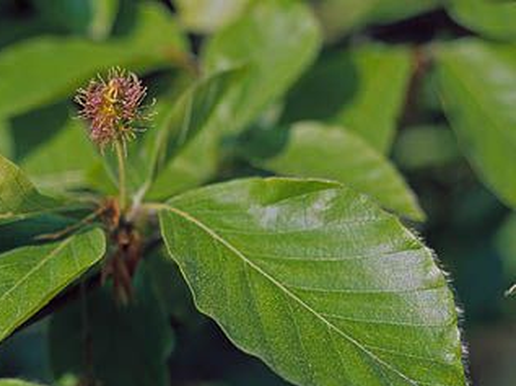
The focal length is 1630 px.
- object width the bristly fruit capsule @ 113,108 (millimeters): 15
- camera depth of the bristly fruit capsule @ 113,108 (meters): 0.307
